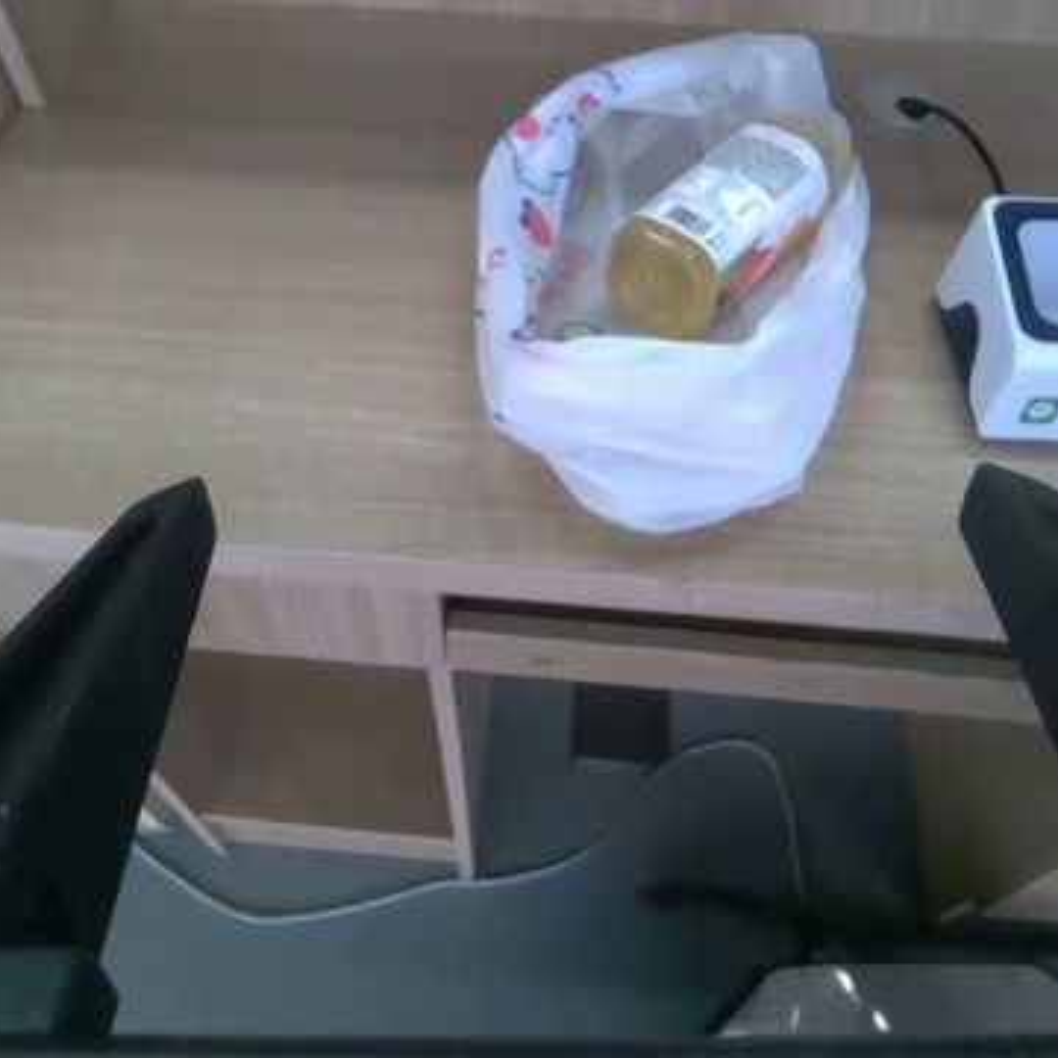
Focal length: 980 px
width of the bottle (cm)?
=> 6.7cm or so.
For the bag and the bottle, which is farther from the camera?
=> The bottle, by depth.
